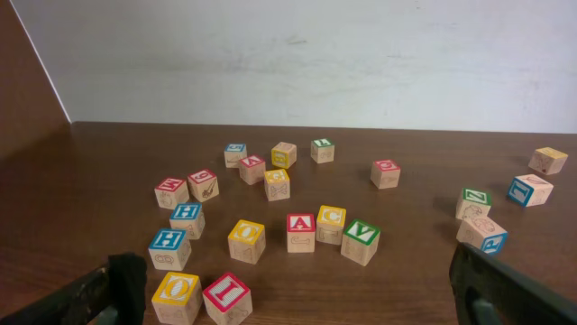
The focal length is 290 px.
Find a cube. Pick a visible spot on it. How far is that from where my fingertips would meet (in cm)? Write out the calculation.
Where the fingertips would meet: at (285, 266), depth ≈ 9.5 cm
Cube: at (529, 189), depth ≈ 37.7 cm
Ahead = object depth − fingertip depth = 37.7 − 9.5 = 28.2 cm
Right of the fingertips ≈ 31.4 cm
Down from the fingertips ≈ 0.0 cm
Straight-line distance = √(ahead² + right² + down²) = √(28.2² + 31.4² + 0.0²) = 42.2 cm
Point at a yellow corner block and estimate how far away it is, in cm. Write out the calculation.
Position in the image: (175, 289)
Opposite edges: (172, 305), (178, 272)
Size in pixels = √((178 − 172)² + (305 − 272)²) = 34 px
Physical size ≈ 2.9 cm
Distance from the camera = focal length × physical size / size in pixels = 290 × 2.9 / 34 = 24.7 cm
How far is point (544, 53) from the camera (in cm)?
51.7
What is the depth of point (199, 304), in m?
0.27
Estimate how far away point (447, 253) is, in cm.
32.2
